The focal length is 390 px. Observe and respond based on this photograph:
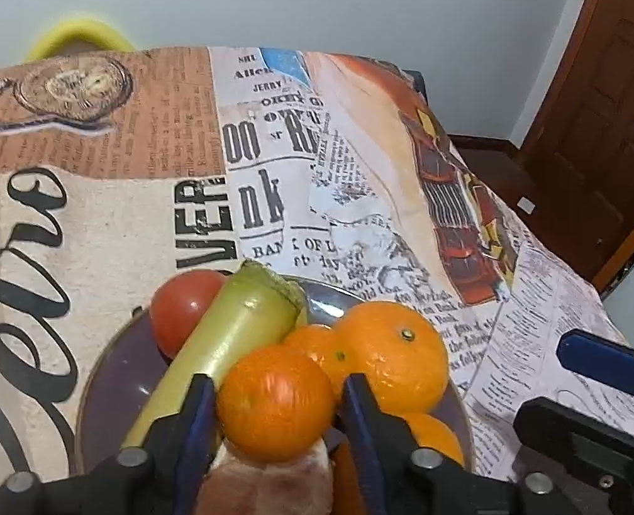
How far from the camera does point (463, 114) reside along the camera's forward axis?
5.602 ft

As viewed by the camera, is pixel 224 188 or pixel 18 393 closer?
pixel 18 393

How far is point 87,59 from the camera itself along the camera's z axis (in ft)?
1.145

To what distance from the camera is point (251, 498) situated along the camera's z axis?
4.15 inches

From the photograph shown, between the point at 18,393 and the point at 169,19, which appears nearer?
the point at 18,393

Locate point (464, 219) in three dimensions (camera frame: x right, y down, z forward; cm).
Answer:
(13.9, -3.7, 34.6)

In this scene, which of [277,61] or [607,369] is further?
[277,61]

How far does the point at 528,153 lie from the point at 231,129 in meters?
2.044

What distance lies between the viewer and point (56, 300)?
193 millimetres

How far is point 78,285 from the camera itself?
0.681 ft

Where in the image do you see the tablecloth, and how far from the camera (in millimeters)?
(28, 233), 205 millimeters

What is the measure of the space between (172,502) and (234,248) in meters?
0.210

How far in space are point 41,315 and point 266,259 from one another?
0.499 feet

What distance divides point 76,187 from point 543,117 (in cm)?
215.8

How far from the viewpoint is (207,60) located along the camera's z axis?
1.359ft

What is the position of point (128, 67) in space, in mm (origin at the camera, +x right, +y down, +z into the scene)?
(-208, -222, 365)

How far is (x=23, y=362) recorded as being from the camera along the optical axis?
15.8 cm

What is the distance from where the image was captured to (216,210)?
0.282 meters
